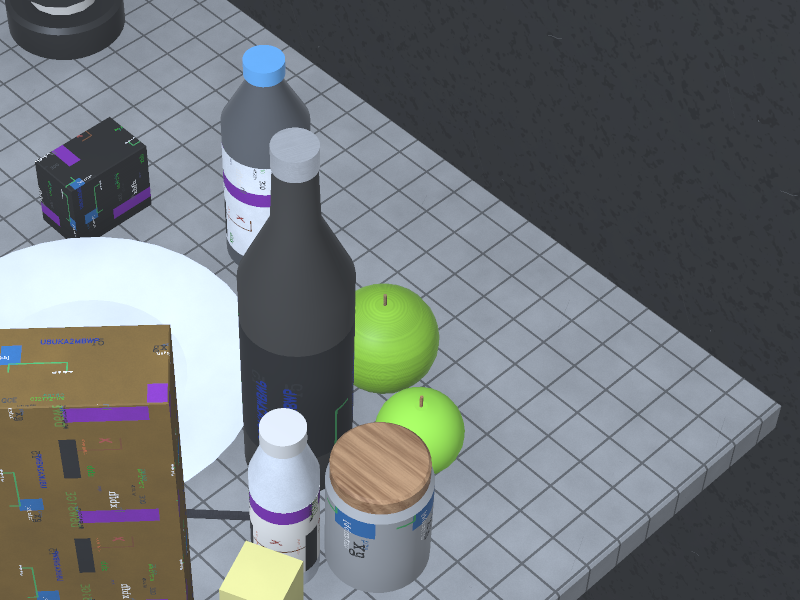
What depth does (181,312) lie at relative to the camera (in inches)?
58.07

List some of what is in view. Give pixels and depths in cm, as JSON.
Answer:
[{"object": "box", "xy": [94, 181], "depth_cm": 148.9}]

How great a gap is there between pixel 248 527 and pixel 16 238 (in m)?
0.33

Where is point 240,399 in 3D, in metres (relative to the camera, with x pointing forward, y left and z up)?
(1.416, 0.114, -0.071)

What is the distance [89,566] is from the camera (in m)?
1.18

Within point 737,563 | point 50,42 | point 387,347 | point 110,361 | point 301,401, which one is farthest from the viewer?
point 737,563

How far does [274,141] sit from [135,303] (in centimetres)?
34.2

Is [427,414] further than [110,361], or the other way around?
[427,414]

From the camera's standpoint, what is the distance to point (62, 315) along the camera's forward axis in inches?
58.09

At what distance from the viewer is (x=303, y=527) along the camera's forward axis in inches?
50.40

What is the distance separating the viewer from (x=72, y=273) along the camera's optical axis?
1495 mm

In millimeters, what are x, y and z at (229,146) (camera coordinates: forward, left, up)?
(1429, 123, 110)

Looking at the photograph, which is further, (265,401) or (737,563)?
(737,563)

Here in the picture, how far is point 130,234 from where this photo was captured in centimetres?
153.8

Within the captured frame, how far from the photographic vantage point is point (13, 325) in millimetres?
1468

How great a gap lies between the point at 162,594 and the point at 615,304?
1.517 ft

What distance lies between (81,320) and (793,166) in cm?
54.9

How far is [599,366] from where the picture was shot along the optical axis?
1464 millimetres
